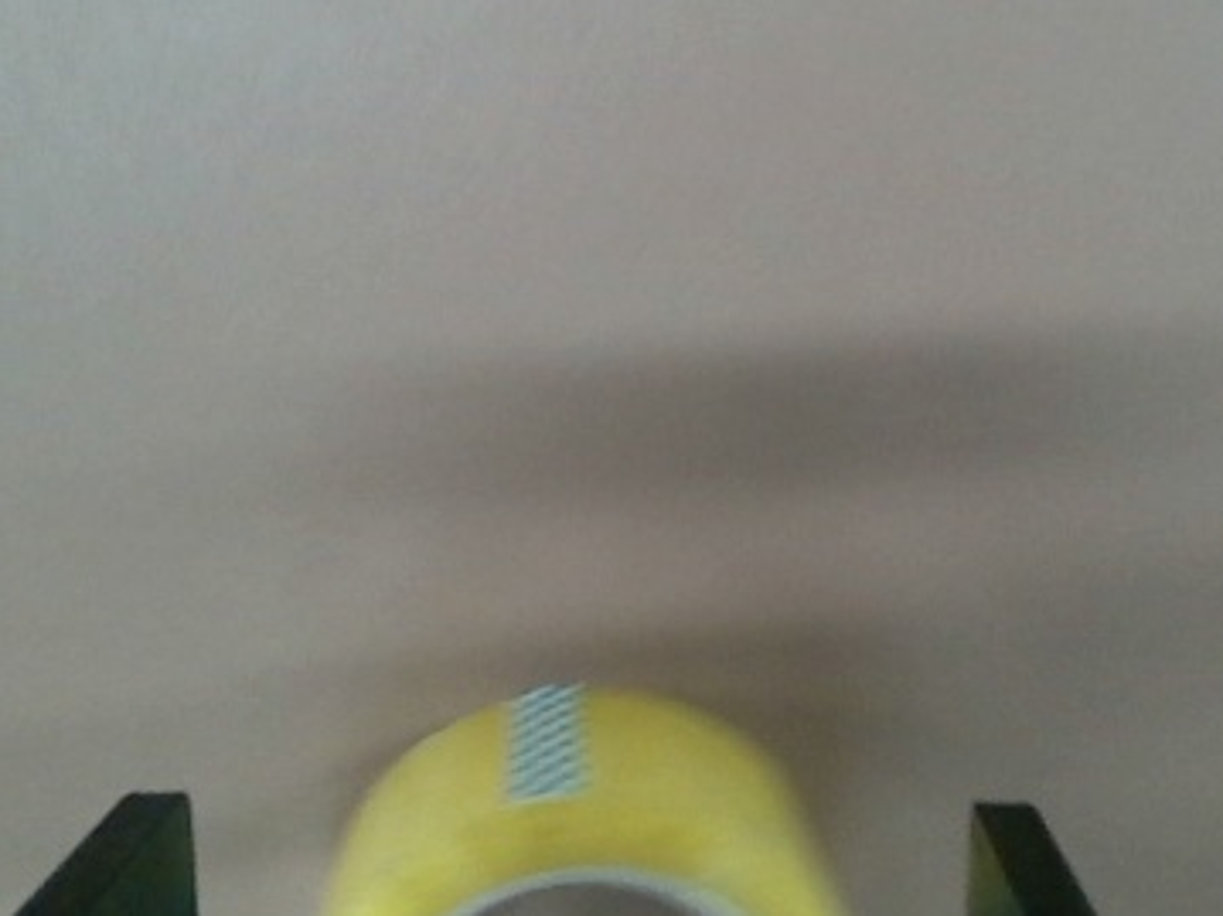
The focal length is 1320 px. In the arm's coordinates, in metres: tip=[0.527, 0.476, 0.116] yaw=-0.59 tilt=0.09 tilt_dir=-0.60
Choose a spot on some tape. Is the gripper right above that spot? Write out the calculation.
Tape: pixel (563, 788)
Going straight down, the gripper lands at: (576, 564)
Offset right in the image ≈ -0.004 m
Offset up in the image ≈ -0.027 m
Image right, in the arm's axes = (cos(yaw), sin(yaw)) = (cos(-0.59), sin(-0.59)) = (0.831, -0.556)
Image up, in the arm's axes = (-sin(yaw), cos(yaw)) = (0.556, 0.831)
Move = offset right × image right + offset up × image up = -0.004 × (0.831, -0.556) + (-0.027) × (0.556, 0.831) = (-0.018, -0.020) m
Target = tip + move = (0.527, 0.476) + (-0.018, -0.020) = (0.509, 0.456) m
Length of the move = √((-0.018)² + (-0.020)²) = 0.027 m
Lined up (within 0.02 m)? 0.027 ≥ 0.02, so no
